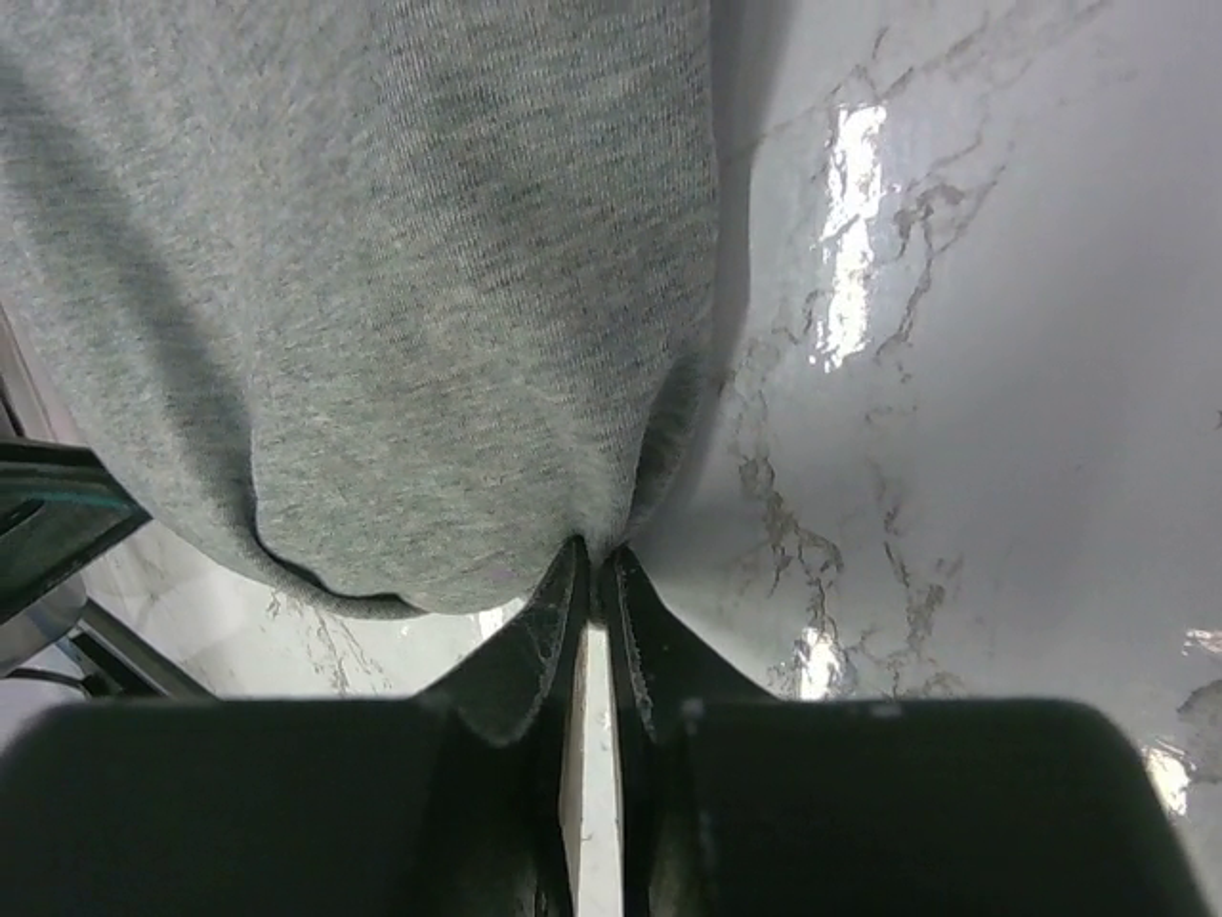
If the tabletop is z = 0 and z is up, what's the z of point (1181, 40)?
0.0 cm
